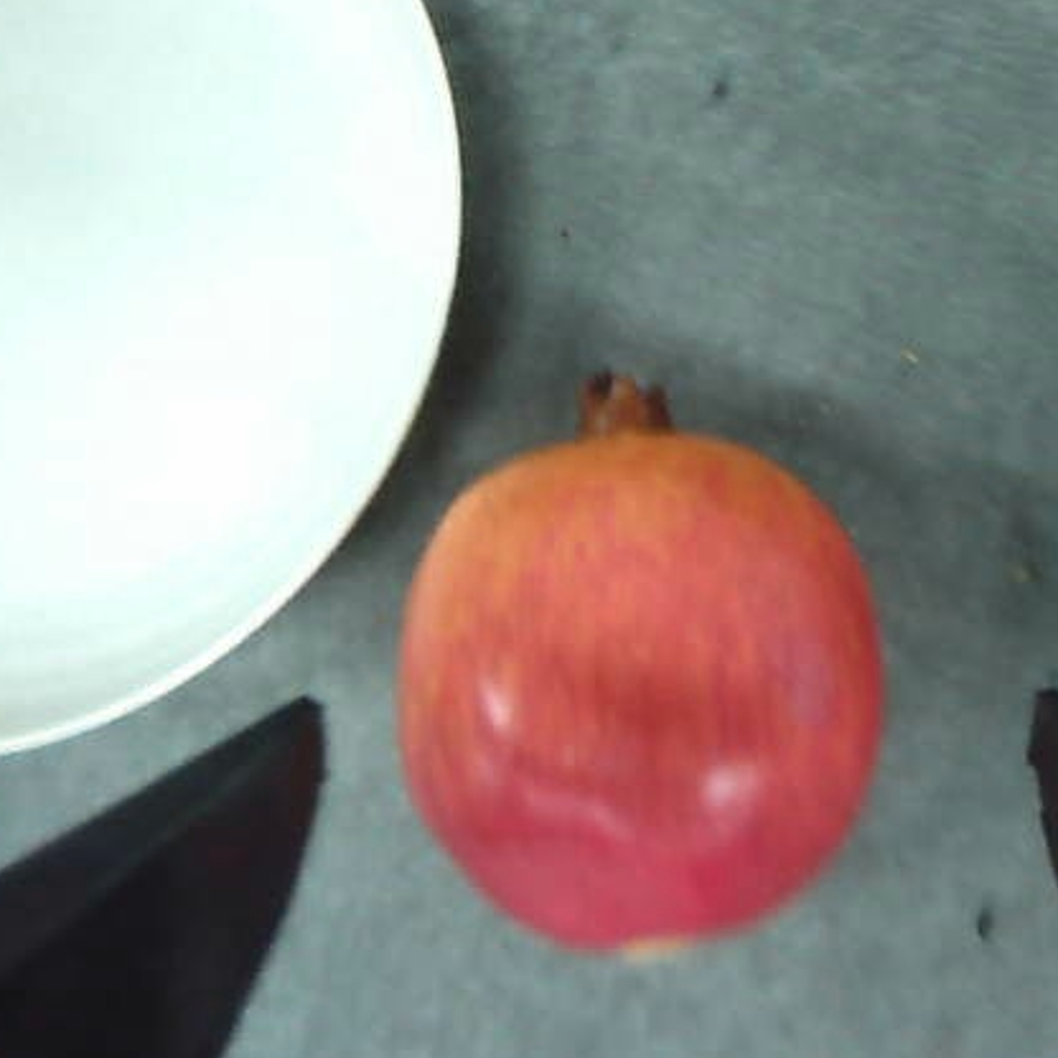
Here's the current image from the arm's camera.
The pomegranate: how wide? Use centimetres. No need to be exact. approximately 7 centimeters
Please tell me the depth of the pomegranate as seen from the camera. Use centimetres. No need to be exact. approximately 15 centimeters
